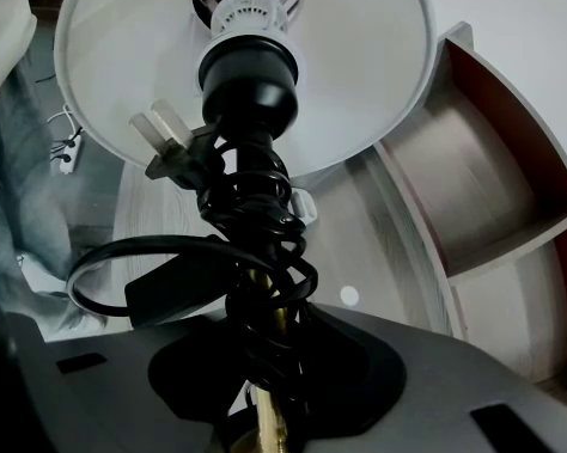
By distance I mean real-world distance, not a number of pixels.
The estimated distance from the spot at (384, 195) to the spot at (317, 227) is 19.8 centimetres.
From the viewpoint of this photo, the spot at (425, 154) is 29.1 centimetres away.
The distance between the lens and the spot at (365, 167) is 38.6 centimetres.
The straight-line distance between the spot at (365, 170) and the spot at (177, 190) is 42.4 centimetres.
From the camera's viewpoint, the closer of the spot at (406, 158) and the spot at (365, 170) is the spot at (406, 158).
From where the picture was taken, the spot at (317, 227) is about 49.4 centimetres away.
Relative to the camera, the spot at (384, 195) sits at a depth of 35.7 centimetres.
The distance from the camera to the spot at (177, 190) is 34.8 centimetres.
